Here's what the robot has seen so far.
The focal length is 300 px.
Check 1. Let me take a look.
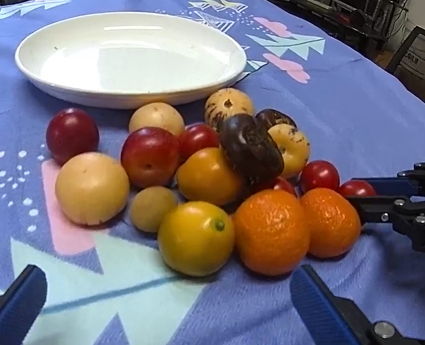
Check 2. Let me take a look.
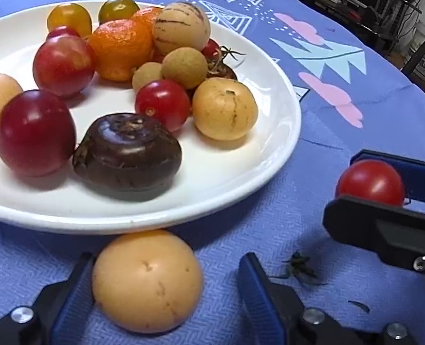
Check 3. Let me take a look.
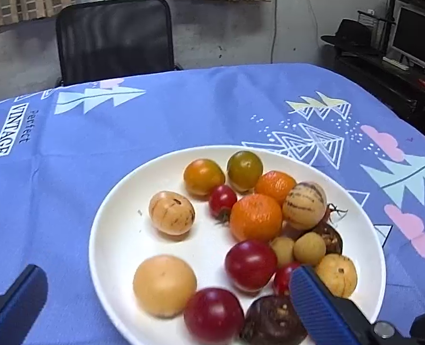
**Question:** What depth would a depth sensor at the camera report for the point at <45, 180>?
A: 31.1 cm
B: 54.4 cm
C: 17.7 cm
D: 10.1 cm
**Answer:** A: 31.1 cm

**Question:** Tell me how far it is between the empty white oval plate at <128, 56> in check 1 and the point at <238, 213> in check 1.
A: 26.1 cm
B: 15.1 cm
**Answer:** A: 26.1 cm

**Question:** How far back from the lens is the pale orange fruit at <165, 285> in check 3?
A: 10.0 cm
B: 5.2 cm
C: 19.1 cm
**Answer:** C: 19.1 cm

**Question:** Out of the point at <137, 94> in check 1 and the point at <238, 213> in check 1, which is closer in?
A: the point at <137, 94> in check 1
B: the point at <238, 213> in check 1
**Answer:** B: the point at <238, 213> in check 1

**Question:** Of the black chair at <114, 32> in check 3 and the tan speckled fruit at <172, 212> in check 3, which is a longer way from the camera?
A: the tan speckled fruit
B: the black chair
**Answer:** B: the black chair

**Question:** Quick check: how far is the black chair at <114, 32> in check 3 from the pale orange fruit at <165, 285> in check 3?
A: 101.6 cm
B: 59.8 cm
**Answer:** A: 101.6 cm

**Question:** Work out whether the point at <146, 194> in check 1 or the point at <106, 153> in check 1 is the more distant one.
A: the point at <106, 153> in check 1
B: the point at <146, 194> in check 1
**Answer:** A: the point at <106, 153> in check 1

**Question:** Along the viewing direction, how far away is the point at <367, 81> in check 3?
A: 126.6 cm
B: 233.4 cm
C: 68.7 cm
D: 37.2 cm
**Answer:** A: 126.6 cm

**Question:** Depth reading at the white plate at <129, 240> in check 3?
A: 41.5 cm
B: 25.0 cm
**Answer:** B: 25.0 cm

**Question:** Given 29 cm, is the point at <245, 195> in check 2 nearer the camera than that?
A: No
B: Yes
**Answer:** B: Yes

